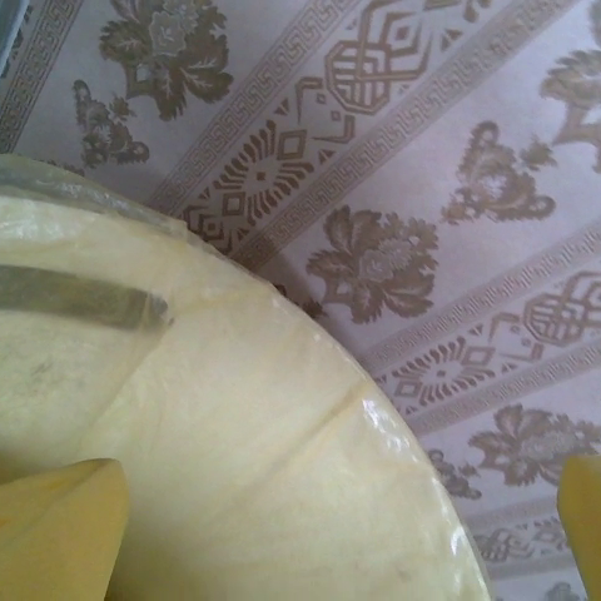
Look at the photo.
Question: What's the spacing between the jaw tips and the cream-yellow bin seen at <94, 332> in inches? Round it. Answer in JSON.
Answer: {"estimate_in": 5}

